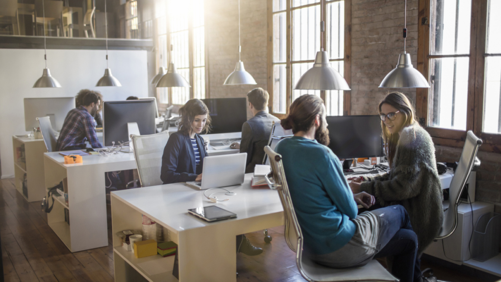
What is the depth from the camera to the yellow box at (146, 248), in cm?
241.8
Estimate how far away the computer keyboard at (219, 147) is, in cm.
455.5
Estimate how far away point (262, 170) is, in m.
2.873
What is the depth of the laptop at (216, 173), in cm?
260.5
